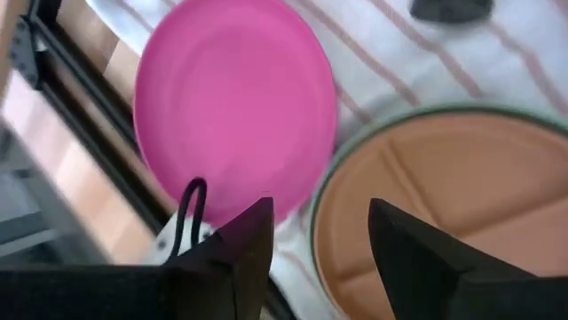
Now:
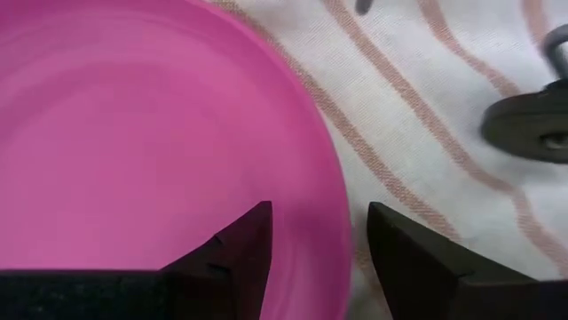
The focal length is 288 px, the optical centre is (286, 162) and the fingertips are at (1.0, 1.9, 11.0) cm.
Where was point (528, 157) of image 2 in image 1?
[448, 22]
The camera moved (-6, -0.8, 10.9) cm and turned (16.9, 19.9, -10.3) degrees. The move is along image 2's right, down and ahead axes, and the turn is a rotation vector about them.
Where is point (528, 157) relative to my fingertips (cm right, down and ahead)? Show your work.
Same point in image 1: (448, 22)
Lens distortion: small
With the camera's turn undone = (448, 22) rotated by (-16.9, -19.9, 10.3) degrees = (338, 143)
Parallax in x = 338 - 528 = -190 px
Pixels from centre = 338 - 286 = 52 px
Depth = (focal length * move right - pixels from centre * move ahead) / parallax = (288 * (-6) - 52 * 10.9) / (-190) = (-1728 - 566.8) / (-190) = -2294.8 / (-190) = 12.1 cm
Right of the camera = (x - centre x) * depth / focal length = (528 - 286) * 12.1 / 288 = 10.2 cm
Down from the camera = (y - centre y) * depth / focal length = (157 - 162) * 12.1 / 288 = -0.2 cm
Offset = (right, down, depth) - fingertips = (10.2, -0.2, 12.1) - (1.0, 1.9, 11.0) = (9.2, -2.1, 1.1) cm
If I closed now, would that point be between the fingertips? no
